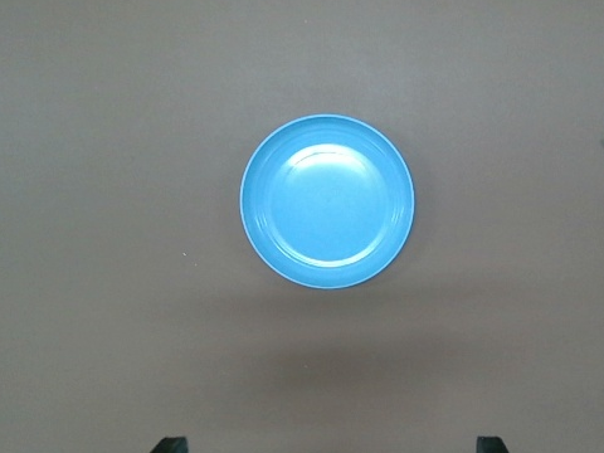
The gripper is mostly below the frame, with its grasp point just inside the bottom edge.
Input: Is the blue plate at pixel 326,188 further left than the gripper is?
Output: yes
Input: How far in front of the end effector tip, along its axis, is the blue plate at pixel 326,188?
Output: 41.5 cm
